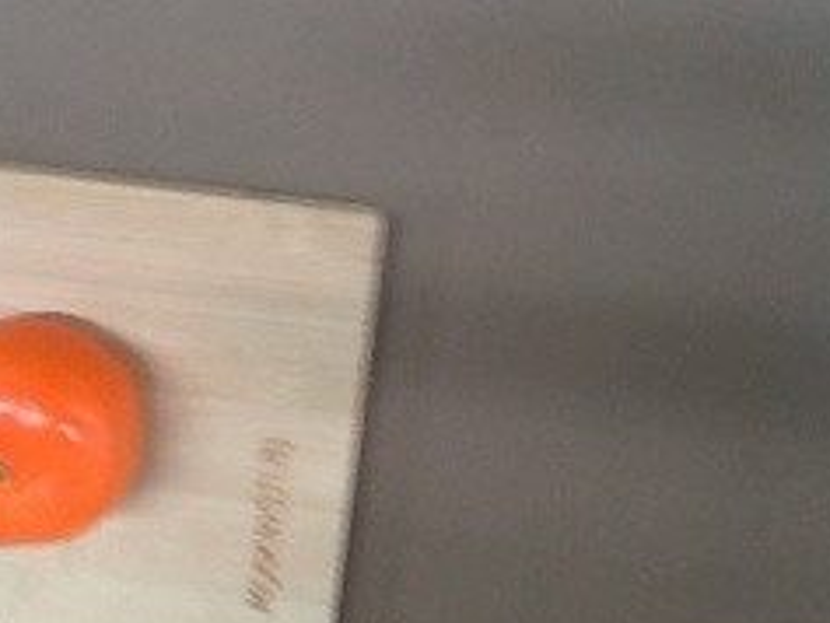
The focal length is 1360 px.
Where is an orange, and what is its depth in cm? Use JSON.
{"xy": [33, 407], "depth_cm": 42.9}
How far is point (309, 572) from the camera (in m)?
0.490
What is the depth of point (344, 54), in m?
0.454
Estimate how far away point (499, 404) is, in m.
0.479
